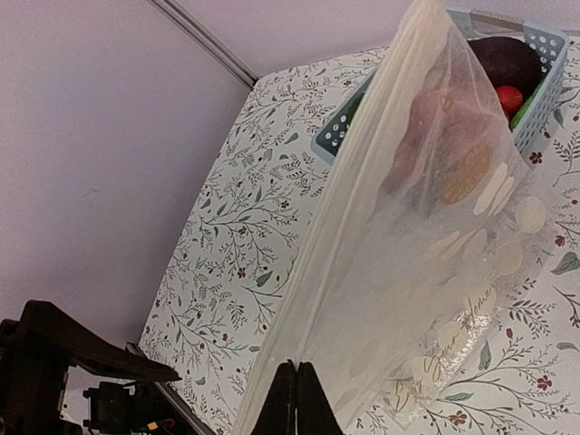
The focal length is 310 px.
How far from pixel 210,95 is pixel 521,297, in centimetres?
My estimate is 73.9 centimetres.
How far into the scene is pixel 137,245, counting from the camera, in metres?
0.619 metres from the camera.
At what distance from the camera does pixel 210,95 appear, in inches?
The camera is 27.9 inches from pixel 210,95.
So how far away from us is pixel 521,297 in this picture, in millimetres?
It's roughly 233 millimetres from the lens.
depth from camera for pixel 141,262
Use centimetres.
That's 62.9 centimetres.
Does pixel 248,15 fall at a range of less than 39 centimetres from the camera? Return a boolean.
false
